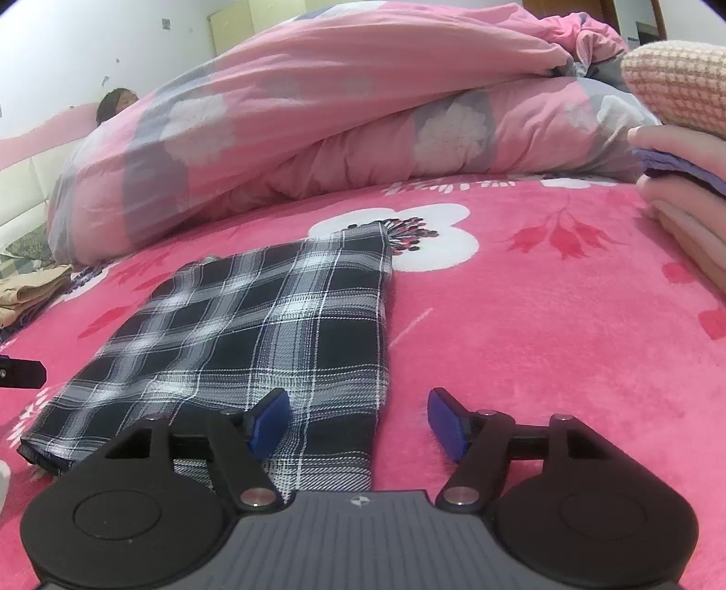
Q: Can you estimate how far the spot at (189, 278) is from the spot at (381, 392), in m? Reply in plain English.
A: Straight-line distance, the spot at (381, 392) to the spot at (189, 278): 0.221 metres.
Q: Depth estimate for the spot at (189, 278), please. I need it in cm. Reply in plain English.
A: Seen from the camera, the spot at (189, 278) lies at a depth of 28.9 centimetres.
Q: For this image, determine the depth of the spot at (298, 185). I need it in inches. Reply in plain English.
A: The range from the camera to the spot at (298, 185) is 22.6 inches.
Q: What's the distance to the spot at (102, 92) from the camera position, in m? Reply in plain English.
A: The estimated depth of the spot at (102, 92) from the camera is 1.040 metres.
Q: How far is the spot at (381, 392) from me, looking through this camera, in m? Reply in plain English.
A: From the lens, the spot at (381, 392) is about 0.155 metres away.
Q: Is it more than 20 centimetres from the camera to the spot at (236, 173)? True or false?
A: true
